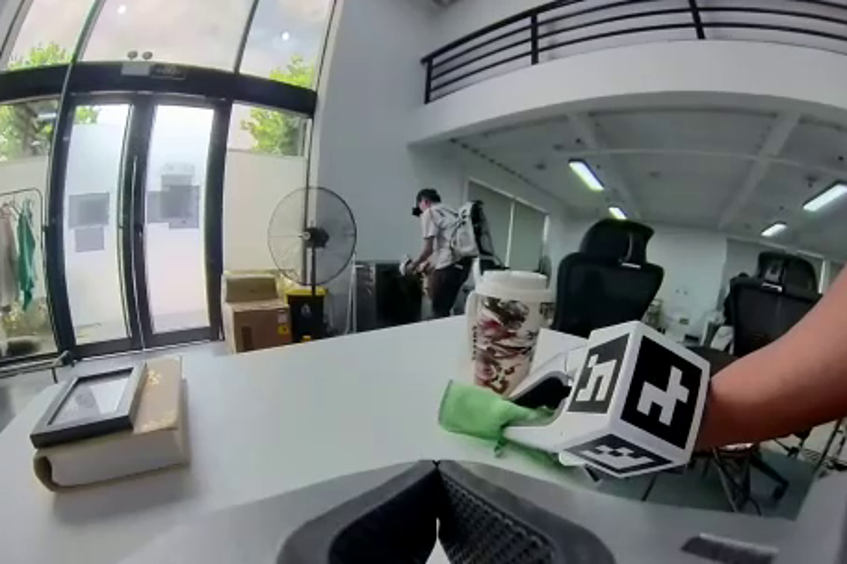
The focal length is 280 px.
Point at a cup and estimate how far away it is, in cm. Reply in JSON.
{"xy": [509, 325], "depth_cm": 30.6}
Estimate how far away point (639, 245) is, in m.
0.897
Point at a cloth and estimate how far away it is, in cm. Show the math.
Pixel: (474, 409)
Edges: (494, 443), (509, 400)
Span in pixels = √((509 - 494)² + (443 - 400)²) = 46 px
True span ≈ 5.1 cm
Depth = focal length × true span / span in pixels = 280 × 5.1 / 46 = 31.0 cm
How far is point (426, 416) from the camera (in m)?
0.362
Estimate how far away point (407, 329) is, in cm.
78.9
